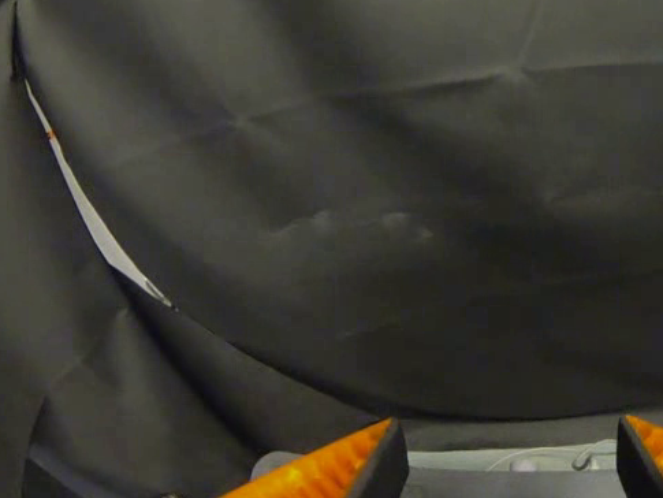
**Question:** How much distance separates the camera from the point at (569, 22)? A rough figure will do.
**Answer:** 399 millimetres from the camera.

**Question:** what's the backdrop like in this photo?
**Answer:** it's a dark, creased sheet of material hanging up, with a narrow gap on the left.

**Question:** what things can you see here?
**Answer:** dark fabric, orange and black gripper fingers, a pale grey object

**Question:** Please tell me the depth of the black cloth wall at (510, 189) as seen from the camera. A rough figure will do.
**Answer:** That's 558 millimetres.

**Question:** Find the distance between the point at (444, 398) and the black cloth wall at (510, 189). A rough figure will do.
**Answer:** About 573 millimetres.

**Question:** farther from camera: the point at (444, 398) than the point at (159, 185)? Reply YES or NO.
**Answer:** YES.

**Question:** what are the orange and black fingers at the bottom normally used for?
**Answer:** gripping and picking things up

